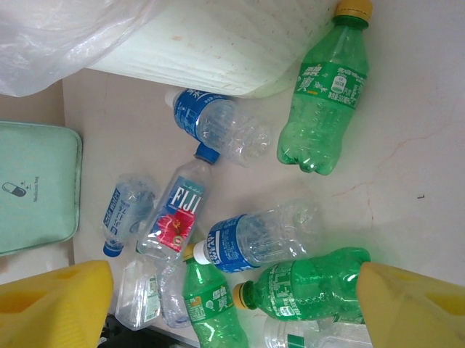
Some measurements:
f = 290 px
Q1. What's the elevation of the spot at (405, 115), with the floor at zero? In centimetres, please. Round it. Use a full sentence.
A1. Measured up from the floor, the spot at (405, 115) is at 0 centimetres.

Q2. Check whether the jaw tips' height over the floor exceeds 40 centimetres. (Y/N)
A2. N

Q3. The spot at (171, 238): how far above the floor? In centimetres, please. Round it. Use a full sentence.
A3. Relative to the floor, the height of the spot at (171, 238) is 7 centimetres.

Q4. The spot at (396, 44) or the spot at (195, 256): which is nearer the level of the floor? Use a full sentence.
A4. Of the spot at (396, 44) and the spot at (195, 256), the spot at (396, 44) is lower.

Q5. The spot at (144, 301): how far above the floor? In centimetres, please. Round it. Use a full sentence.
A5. The spot at (144, 301) is 5 centimetres above the floor.

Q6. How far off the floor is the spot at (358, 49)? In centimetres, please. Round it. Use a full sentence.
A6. The spot at (358, 49) is 4 centimetres above the floor.

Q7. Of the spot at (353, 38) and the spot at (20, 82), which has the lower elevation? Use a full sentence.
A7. The one that's lower is the spot at (353, 38).

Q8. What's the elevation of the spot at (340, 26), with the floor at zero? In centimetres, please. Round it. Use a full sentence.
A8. Measured up from the floor, the spot at (340, 26) is at 4 centimetres.

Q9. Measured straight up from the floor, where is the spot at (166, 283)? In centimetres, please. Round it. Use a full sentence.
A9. Relative to the floor, the height of the spot at (166, 283) is 5 centimetres.

